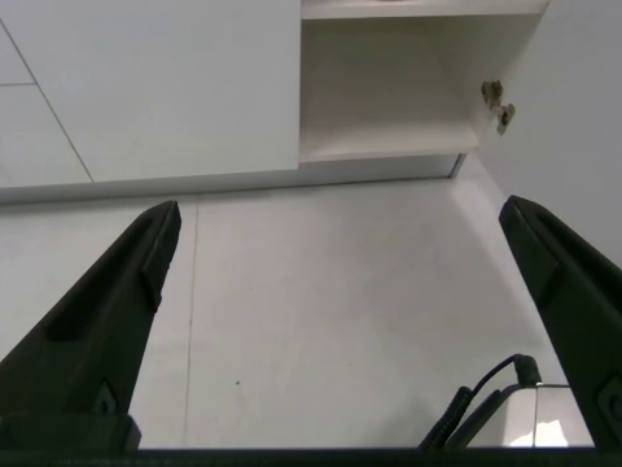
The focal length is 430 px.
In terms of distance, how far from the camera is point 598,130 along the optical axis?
0.600m

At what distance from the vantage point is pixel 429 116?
92.6 centimetres

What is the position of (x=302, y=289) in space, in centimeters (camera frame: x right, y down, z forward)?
(-1.6, 10.7, 80.3)

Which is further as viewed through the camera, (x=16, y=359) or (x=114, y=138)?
(x=114, y=138)

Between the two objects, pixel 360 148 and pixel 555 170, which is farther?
pixel 360 148

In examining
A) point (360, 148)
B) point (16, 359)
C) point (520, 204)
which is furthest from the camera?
point (360, 148)

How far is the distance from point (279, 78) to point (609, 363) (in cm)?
66.3

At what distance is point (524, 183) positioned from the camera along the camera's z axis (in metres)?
0.764

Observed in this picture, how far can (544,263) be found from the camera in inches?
4.17

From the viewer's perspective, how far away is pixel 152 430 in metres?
0.646

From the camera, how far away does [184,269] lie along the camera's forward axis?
819mm

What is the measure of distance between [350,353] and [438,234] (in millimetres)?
331

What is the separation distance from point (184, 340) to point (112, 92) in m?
0.418

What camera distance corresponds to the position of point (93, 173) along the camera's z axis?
77.9 centimetres

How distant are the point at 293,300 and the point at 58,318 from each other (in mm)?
714

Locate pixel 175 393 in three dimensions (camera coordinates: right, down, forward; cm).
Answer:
(-21.7, 25.7, 68.0)

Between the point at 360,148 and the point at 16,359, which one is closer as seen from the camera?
the point at 16,359

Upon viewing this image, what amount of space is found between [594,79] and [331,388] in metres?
0.602

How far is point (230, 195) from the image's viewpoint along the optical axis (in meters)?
0.938

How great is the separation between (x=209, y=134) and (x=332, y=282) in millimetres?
350

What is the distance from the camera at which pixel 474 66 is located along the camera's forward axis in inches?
33.13

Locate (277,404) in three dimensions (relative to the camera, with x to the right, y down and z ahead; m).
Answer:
(-0.053, 0.273, 0.676)

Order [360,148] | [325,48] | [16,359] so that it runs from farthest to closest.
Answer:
[325,48] > [360,148] > [16,359]
